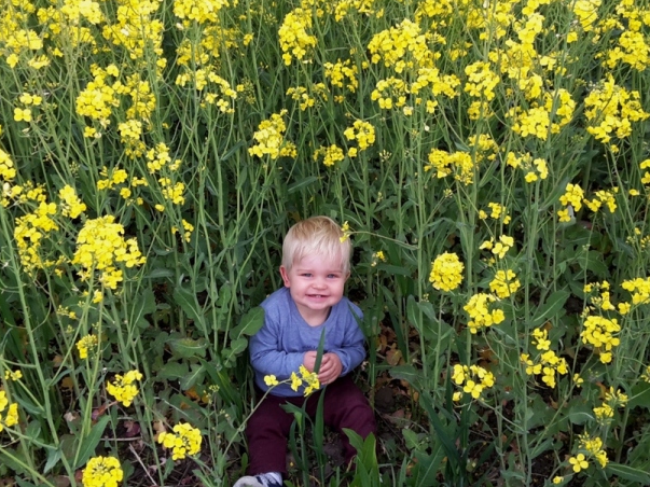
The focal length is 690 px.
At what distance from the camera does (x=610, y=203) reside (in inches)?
102

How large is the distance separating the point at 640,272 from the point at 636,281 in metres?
0.58

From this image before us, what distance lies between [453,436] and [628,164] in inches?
85.2

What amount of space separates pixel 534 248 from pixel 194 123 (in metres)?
1.30

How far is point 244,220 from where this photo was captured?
117 inches

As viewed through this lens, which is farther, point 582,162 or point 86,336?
point 582,162

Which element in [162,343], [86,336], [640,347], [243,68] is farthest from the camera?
[243,68]

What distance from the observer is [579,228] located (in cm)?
337

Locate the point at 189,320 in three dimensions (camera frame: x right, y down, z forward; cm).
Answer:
(-67, 38, 342)

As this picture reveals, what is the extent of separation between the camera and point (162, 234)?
11.0 ft

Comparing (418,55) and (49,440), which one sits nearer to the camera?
(418,55)

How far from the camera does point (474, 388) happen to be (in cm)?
226

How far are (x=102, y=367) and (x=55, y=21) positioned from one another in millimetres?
1549

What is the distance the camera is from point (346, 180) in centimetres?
343

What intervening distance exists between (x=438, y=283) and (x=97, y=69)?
1.68 metres

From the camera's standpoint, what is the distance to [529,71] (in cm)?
248

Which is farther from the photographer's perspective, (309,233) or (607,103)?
(309,233)

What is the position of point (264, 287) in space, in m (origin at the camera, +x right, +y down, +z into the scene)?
(-0.30, 0.22, 3.47)

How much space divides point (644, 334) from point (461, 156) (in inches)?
40.3

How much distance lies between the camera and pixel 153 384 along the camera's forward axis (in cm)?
322

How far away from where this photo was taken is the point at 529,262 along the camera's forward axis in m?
2.31

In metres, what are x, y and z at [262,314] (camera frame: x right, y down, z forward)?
(-0.26, 0.29, 2.90)

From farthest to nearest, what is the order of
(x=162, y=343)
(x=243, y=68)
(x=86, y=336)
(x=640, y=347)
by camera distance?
1. (x=243, y=68)
2. (x=162, y=343)
3. (x=640, y=347)
4. (x=86, y=336)
